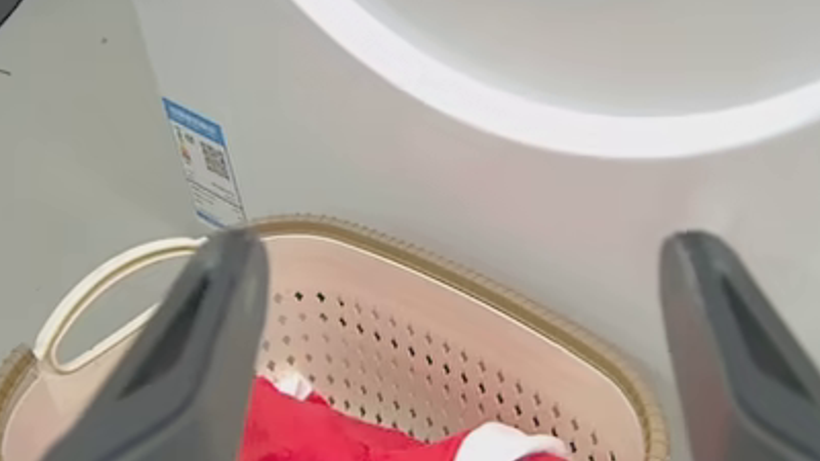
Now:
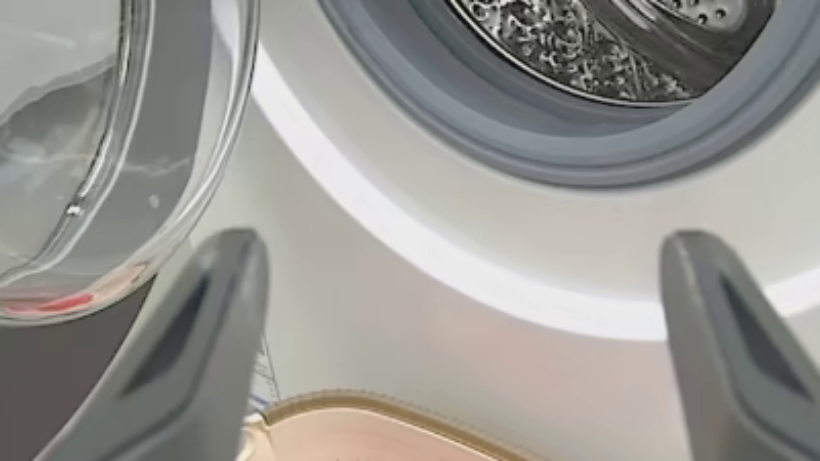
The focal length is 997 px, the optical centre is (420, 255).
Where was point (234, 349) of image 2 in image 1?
on the gripper
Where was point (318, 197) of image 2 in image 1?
out of view
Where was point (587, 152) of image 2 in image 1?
out of view
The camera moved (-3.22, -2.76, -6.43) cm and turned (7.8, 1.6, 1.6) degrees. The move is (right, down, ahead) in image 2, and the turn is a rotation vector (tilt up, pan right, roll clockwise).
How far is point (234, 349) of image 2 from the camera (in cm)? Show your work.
Match in image 1: it moves with the camera, so can't triangulate
Depth by eye: about 9.6 cm
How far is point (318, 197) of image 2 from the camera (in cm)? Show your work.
Match in image 1: out of view, so can't triangulate
Depth by eye: about 58.9 cm
